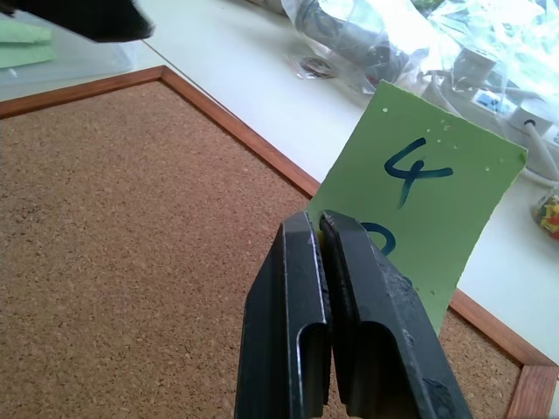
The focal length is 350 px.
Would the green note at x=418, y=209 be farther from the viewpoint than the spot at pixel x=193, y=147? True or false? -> False.
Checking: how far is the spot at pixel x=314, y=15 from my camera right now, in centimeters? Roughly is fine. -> 37 cm.
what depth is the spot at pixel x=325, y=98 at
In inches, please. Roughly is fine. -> 14 in.
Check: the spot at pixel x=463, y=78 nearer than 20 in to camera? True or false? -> True.
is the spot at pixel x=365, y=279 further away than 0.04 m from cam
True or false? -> True.
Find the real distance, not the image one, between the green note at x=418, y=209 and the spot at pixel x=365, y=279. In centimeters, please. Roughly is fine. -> 5 cm.
